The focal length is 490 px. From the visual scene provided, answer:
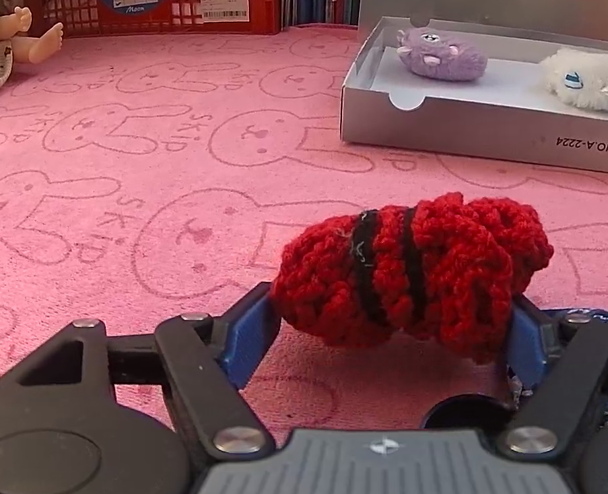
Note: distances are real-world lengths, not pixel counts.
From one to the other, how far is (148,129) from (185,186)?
83 mm

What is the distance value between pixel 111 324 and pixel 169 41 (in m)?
0.416

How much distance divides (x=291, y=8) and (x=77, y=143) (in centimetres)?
30.9

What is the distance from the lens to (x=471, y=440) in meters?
0.062

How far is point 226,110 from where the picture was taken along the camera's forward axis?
33.1 centimetres

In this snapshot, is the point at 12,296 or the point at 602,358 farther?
the point at 12,296

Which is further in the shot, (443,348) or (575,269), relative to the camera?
(575,269)

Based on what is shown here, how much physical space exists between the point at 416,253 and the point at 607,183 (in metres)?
0.190

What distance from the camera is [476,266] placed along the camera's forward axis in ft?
0.381

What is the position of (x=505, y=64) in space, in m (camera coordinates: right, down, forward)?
(0.184, -0.167, 0.407)

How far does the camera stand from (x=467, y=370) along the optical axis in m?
0.158

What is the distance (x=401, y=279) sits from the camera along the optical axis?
0.123 m

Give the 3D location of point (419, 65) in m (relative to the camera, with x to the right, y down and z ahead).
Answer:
(0.088, -0.141, 0.357)

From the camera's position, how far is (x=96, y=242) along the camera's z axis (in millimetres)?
220

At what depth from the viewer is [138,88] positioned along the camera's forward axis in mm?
377

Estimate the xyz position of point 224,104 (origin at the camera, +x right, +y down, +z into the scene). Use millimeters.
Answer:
(-59, -99, 339)

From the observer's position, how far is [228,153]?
0.283 meters

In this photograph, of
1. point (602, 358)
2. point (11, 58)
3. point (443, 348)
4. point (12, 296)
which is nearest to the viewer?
point (602, 358)

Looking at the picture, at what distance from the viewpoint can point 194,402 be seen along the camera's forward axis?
76 mm

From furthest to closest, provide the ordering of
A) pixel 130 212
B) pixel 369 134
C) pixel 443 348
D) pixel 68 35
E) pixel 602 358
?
pixel 68 35 → pixel 369 134 → pixel 130 212 → pixel 443 348 → pixel 602 358

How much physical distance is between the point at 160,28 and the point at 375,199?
0.426m

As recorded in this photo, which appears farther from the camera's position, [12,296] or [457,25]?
[457,25]

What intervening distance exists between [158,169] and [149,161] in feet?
0.040
